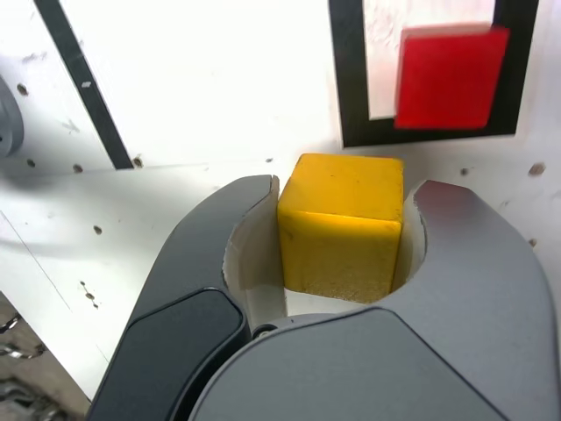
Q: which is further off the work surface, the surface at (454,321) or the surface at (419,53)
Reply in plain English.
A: The one that's higher is the surface at (454,321).
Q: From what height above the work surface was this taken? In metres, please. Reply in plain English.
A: The lens's height over the work surface is 0.213 m.
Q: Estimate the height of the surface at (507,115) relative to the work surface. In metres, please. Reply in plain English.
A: The surface at (507,115) is 0.000 m above the work surface.
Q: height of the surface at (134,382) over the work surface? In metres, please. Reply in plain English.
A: Relative to the work surface, the height of the surface at (134,382) is 0.188 m.
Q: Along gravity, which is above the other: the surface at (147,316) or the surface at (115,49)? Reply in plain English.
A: The one that's higher is the surface at (147,316).
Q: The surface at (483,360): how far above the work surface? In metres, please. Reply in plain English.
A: The surface at (483,360) is 0.175 m above the work surface.
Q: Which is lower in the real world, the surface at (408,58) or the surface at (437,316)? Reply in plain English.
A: Of the surface at (408,58) and the surface at (437,316), the surface at (408,58) is lower.
